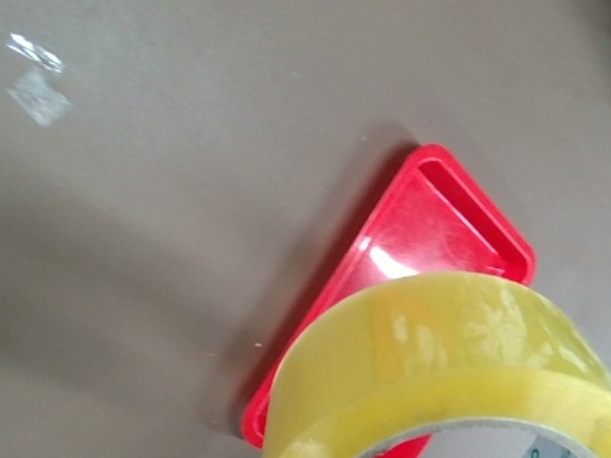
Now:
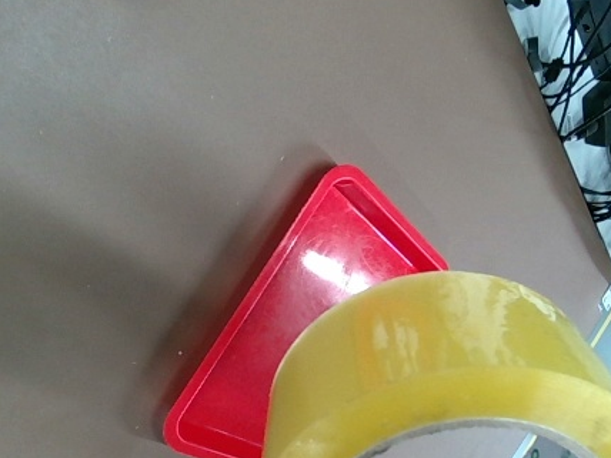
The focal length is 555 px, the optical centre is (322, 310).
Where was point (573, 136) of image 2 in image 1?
out of view
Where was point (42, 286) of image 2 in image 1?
[122, 274]
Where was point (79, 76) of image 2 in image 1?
[160, 53]
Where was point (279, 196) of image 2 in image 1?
[360, 179]
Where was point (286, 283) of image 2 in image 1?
[366, 271]
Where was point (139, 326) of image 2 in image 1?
[217, 316]
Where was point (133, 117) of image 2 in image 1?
[214, 97]
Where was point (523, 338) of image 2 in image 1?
moved
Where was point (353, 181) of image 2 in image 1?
[438, 163]
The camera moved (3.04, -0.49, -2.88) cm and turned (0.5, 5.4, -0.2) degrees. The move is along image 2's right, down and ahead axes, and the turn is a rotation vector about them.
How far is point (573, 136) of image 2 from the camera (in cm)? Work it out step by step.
Same point in image 1: out of view, so can't triangulate
Depth ≈ 84.4 cm
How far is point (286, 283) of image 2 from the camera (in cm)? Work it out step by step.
Same point in image 1: (366, 271)
Lens distortion: small
With the camera's turn undone = (366, 271) rotated by (-0.5, -5.4, 0.2) degrees = (314, 276)
Parallax in x = 314 − 286 = 28 px
Pixels from centre = 314 − 322 = -8 px
Depth = (focal length × move right − pixels from centre × move ahead) / parallax = (555 × 3.04 − (-8) × (-2.88)) / 28 = (1687.2 − 23.04) / 28 = 1664.16 / 28 = 59.4 cm
